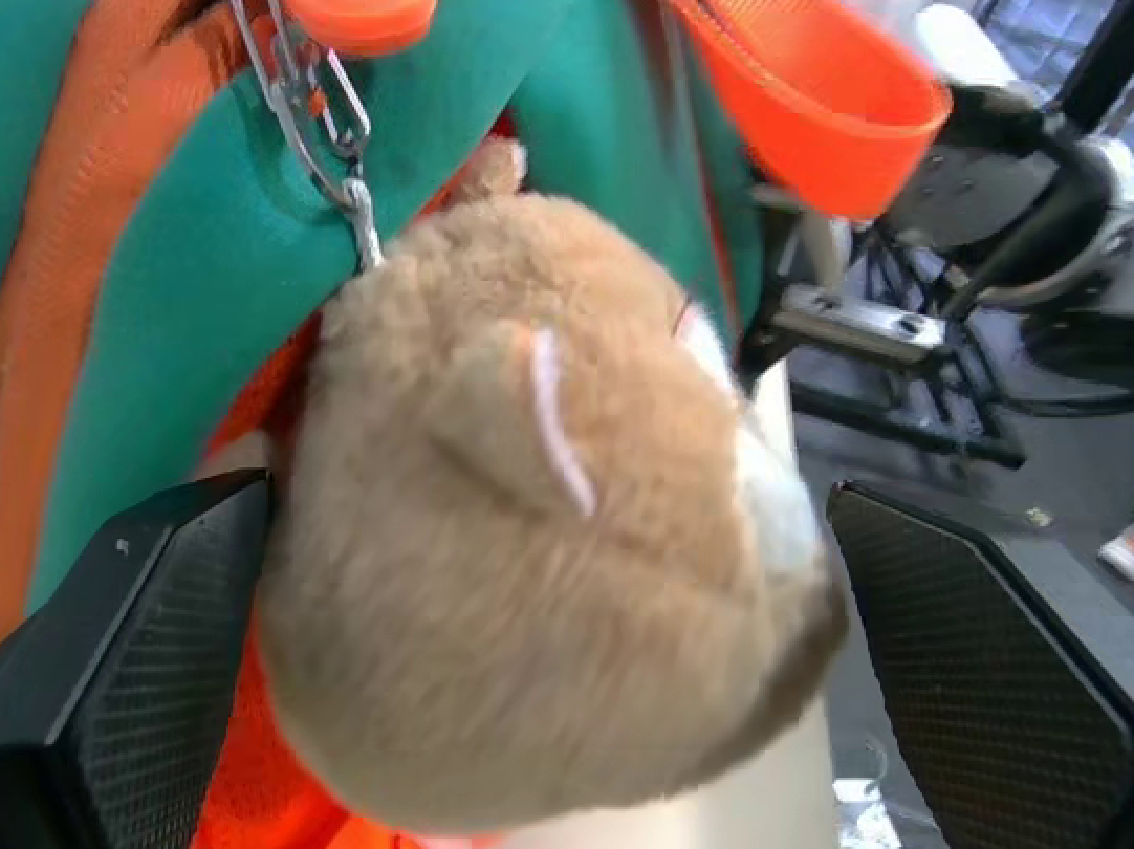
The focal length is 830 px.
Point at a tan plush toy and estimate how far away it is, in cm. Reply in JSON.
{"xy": [550, 596], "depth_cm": 8.0}
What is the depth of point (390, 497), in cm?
8.5
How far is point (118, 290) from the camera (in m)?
0.088
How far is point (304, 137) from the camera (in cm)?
8.8
